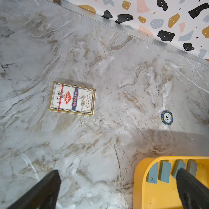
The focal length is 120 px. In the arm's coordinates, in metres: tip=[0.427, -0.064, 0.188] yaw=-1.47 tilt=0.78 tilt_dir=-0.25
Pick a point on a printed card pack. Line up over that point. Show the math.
Printed card pack: pixel (72, 98)
Where the gripper would land: (92, 153)
Gap right in the image ≈ -0.050 m
Gap up in the image ≈ 0.106 m
Image right, in the arm's axes = (cos(yaw), sin(yaw)) = (cos(-1.47), sin(-1.47)) = (0.101, -0.995)
Image up, in the arm's axes = (-sin(yaw), cos(yaw)) = (0.995, 0.101)
Move = gap right × image right + gap up × image up = -0.050 × (0.101, -0.995) + 0.106 × (0.995, 0.101) = (0.100, 0.060) m
New position = tip + move = (0.427, -0.064) + (0.100, 0.060) = (0.527, -0.004) m
Distance to move = √(0.100² + 0.060²) = 0.117 m
Lined up before moving (within 0.02 m)? 0.117 ≥ 0.02, so no
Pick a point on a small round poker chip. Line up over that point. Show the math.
Small round poker chip: pixel (166, 117)
Where the gripper would land: (92, 153)
Gap right in the image ≈ 0.199 m
Gap up in the image ≈ 0.083 m
Image right, in the arm's axes = (cos(yaw), sin(yaw)) = (cos(-1.47), sin(-1.47)) = (0.101, -0.995)
Image up, in the arm's axes = (-sin(yaw), cos(yaw)) = (0.995, 0.101)
Move = gap right × image right + gap up × image up = 0.199 × (0.101, -0.995) + 0.083 × (0.995, 0.101) = (0.103, -0.190) m
New position = tip + move = (0.427, -0.064) + (0.103, -0.190) = (0.530, -0.254) m
Distance to move = √(0.103² + (-0.190)²) = 0.216 m
Lined up before moving (within 0.02 m)? 0.216 ≥ 0.02, so no
